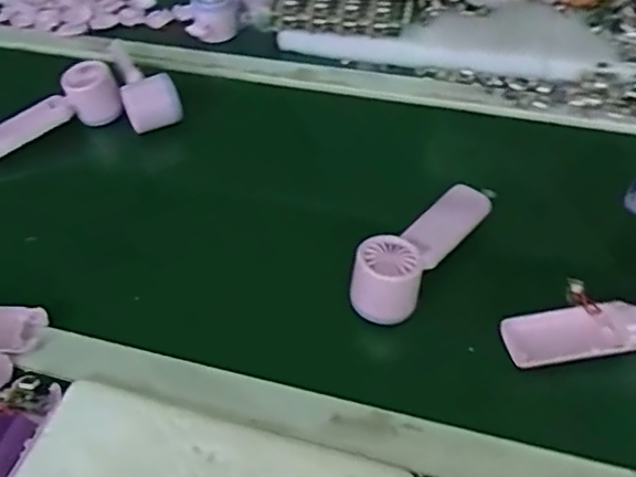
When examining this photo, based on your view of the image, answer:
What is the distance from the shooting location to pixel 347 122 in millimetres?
735

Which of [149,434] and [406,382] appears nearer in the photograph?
[149,434]

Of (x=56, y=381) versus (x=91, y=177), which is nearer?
(x=56, y=381)

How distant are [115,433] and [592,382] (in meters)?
0.370

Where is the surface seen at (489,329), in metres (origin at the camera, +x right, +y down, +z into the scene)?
(0.141, 0.075, 0.531)

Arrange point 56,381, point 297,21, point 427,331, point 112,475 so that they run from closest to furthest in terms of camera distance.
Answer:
1. point 112,475
2. point 56,381
3. point 427,331
4. point 297,21

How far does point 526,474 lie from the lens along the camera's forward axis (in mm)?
451

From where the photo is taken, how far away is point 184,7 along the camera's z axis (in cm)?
86.7

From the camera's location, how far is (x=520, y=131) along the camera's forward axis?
0.727 meters

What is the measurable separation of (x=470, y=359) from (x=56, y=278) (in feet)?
1.800

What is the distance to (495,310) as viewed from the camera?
21.02 inches

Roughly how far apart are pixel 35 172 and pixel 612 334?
592 mm

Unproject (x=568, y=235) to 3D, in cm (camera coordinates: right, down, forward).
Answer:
(24.1, -0.3, 62.3)

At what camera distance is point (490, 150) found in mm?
719

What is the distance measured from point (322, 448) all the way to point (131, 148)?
1.387 feet

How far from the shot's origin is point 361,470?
0.447 m

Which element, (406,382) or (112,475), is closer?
(112,475)

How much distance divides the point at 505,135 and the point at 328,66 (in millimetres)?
229

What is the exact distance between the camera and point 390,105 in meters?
0.751

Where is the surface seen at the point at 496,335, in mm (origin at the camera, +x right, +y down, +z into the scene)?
(146, 79, 529)

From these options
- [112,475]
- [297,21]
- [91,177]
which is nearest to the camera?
[112,475]

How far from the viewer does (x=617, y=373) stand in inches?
20.01

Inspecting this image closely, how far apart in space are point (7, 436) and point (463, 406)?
35.5 centimetres
